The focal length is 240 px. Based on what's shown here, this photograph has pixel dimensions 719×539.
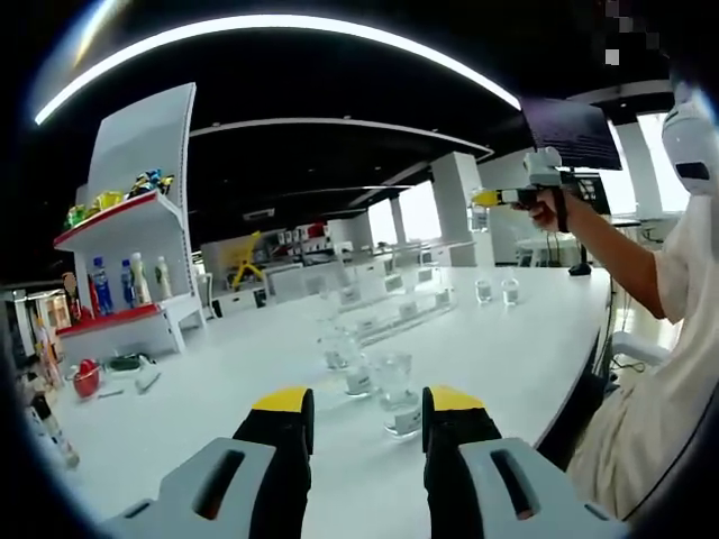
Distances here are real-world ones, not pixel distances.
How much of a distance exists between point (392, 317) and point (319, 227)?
17.213 feet

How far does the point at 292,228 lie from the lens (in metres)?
5.536

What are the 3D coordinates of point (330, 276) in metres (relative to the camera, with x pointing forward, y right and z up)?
(1.386, -0.211, -0.020)

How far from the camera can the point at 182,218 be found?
801 millimetres

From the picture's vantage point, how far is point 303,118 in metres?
2.459

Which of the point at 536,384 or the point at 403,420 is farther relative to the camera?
the point at 536,384

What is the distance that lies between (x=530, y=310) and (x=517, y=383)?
0.285 meters

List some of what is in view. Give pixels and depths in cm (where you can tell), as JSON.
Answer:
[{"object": "clear acrylic rack", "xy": [393, 298]}, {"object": "table", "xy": [225, 382], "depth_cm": 37.8}, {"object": "white display shelf", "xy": [164, 238], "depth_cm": 75.0}]

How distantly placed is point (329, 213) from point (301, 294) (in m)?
4.713

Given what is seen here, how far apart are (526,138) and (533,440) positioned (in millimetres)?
5528

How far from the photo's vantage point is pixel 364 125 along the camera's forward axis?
2861 millimetres

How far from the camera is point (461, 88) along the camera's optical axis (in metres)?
2.288

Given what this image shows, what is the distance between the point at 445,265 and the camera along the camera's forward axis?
3.490 meters

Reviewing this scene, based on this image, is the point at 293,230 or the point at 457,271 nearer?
the point at 457,271

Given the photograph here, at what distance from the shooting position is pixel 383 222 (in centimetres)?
574.9

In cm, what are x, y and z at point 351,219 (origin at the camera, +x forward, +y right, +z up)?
(569.8, -38.6, 131.6)

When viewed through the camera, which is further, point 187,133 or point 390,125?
point 390,125

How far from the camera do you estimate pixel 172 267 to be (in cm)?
77.7
